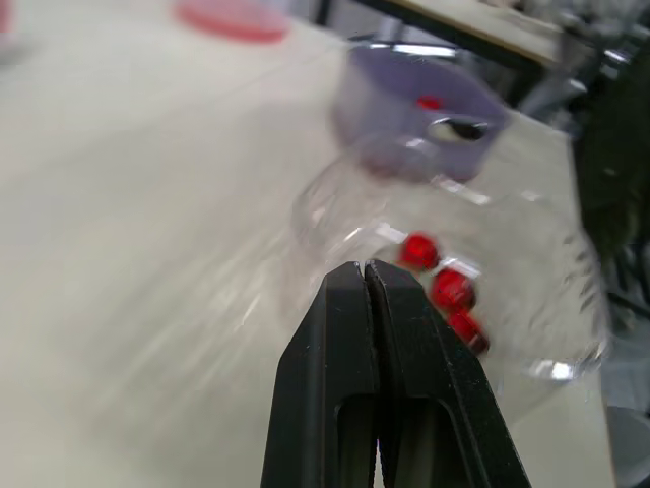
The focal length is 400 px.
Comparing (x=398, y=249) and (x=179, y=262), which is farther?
(x=398, y=249)

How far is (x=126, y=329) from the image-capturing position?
19.9cm

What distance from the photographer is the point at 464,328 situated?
24.5 cm

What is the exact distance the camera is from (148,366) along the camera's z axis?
0.19m

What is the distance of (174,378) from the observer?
18.7 cm

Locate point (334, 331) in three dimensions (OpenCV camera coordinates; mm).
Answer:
(1, 14, 68)

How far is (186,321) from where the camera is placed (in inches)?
8.37

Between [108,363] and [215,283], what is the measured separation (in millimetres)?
71

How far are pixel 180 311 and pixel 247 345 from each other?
1.60 inches

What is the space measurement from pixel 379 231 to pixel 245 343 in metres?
0.15

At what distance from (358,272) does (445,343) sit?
26 millimetres

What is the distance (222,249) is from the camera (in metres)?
0.26

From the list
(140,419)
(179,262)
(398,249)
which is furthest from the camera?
(398,249)

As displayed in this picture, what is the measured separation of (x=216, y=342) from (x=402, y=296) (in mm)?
157

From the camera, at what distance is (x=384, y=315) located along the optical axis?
0.233ft

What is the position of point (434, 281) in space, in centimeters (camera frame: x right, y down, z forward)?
(7.3, 2.3, 27.8)

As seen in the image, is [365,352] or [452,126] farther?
[452,126]

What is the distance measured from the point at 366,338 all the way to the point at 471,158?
1.157 feet

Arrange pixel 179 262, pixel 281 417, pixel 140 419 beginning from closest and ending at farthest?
pixel 281 417 < pixel 140 419 < pixel 179 262

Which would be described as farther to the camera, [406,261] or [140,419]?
[406,261]

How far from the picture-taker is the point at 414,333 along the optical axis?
67 mm

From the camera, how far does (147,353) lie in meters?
0.19

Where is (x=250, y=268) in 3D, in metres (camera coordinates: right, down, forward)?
(-0.049, 0.014, 0.251)
